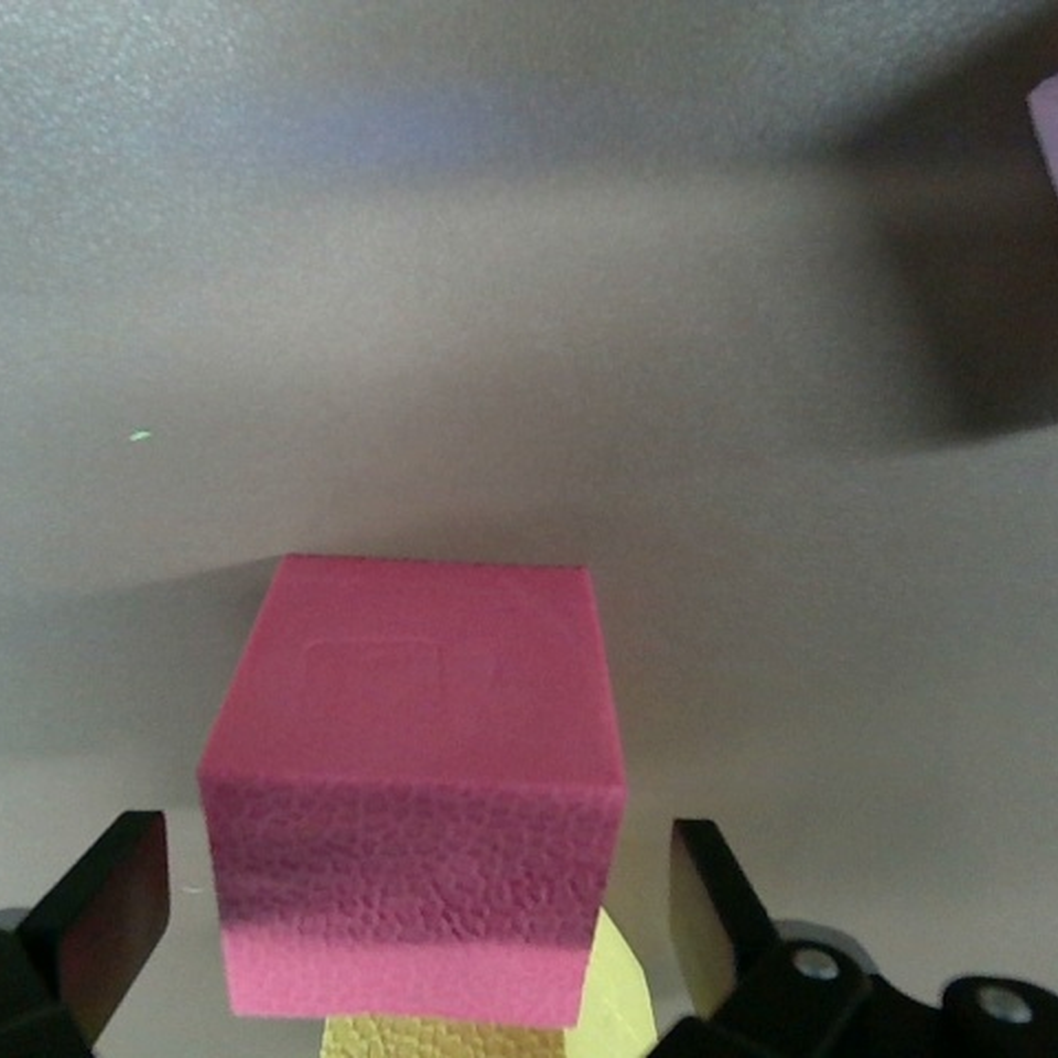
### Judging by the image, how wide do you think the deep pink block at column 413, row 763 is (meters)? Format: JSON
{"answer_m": 0.060}

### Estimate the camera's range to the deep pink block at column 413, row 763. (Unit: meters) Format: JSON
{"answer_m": 0.122}

